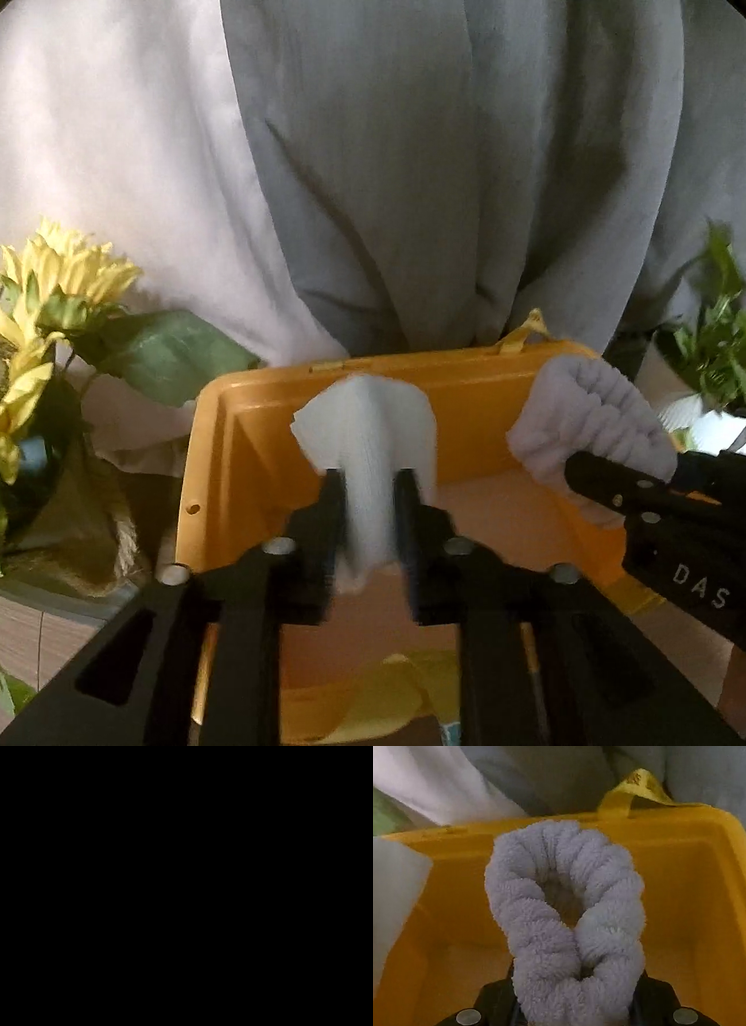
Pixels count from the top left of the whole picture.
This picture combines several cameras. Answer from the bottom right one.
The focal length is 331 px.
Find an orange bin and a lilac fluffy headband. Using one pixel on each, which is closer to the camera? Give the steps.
Orange bin: pixel (730, 927), depth ≈ 16.7 cm
Lilac fluffy headband: pixel (565, 927), depth ≈ 9.8 cm
Comparison: 9.8 < 16.7
Answer: lilac fluffy headband
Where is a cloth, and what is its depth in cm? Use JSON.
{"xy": [378, 906], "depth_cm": 14.1}
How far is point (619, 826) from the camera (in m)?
0.21
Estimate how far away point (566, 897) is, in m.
0.12
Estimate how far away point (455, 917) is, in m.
0.28
